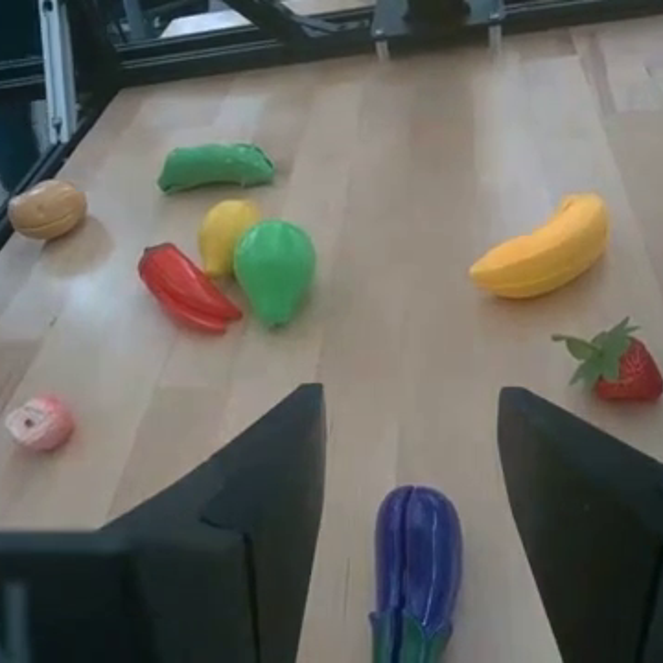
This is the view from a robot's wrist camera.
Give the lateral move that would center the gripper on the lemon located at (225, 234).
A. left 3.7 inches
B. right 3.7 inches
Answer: A
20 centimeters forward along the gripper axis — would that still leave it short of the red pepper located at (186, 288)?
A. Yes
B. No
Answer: A
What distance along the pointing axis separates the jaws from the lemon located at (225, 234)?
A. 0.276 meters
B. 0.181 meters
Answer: A
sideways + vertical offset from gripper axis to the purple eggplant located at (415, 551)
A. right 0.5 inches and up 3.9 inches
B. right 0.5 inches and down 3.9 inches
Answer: B
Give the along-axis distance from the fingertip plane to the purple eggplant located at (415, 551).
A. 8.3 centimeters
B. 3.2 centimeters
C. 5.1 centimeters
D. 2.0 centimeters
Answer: A
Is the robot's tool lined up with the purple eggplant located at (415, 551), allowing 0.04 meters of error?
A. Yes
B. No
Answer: B
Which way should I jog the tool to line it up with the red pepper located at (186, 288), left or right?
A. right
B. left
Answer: B
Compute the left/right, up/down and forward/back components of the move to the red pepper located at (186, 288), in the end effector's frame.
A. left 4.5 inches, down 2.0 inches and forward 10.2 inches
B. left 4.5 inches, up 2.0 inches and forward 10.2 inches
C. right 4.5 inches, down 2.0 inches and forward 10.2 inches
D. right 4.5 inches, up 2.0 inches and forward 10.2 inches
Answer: A
